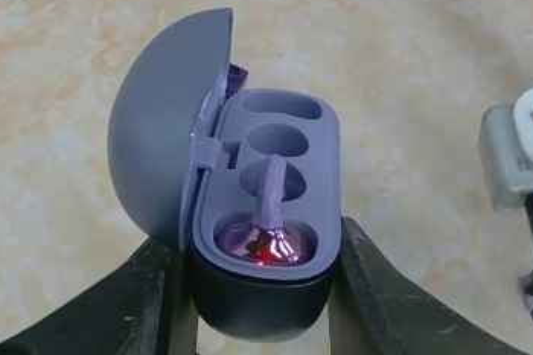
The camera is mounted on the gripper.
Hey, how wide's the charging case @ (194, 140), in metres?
0.055 m.

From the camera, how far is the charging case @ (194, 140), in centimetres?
10.8 cm.

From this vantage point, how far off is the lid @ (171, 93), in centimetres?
11.0 cm.

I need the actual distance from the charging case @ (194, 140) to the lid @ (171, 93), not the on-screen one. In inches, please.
0.4 in.

